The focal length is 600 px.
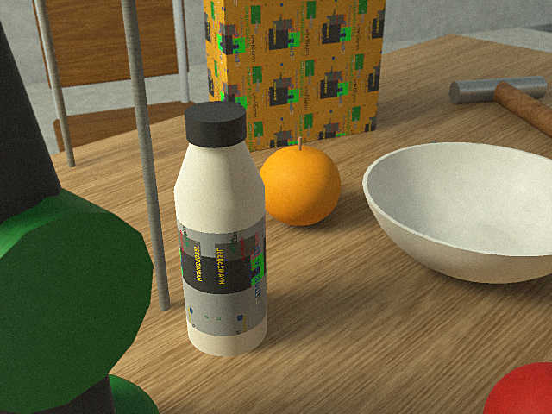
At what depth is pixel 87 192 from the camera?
0.512m

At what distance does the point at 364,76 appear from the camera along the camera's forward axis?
59.5 cm

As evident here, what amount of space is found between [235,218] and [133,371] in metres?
0.108

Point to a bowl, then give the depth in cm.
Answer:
[467,209], 46.8 cm

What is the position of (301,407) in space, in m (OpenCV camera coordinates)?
(0.013, 0.103, 0.305)

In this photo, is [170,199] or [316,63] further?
[316,63]

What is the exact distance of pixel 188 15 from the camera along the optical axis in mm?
3760

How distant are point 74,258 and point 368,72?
0.468 meters

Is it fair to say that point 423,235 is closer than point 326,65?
Yes

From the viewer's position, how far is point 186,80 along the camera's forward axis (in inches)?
73.95

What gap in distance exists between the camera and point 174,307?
37.6cm

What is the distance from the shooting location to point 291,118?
585 millimetres

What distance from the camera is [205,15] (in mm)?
565

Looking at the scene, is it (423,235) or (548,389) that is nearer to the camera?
(548,389)

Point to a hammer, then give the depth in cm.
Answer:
(509, 97), 66.3 cm

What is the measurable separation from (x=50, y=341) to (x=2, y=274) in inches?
1.21

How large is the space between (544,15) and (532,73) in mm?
4669

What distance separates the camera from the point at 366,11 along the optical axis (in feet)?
1.848

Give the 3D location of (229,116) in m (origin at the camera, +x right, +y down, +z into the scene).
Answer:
(-0.022, -0.043, 0.284)
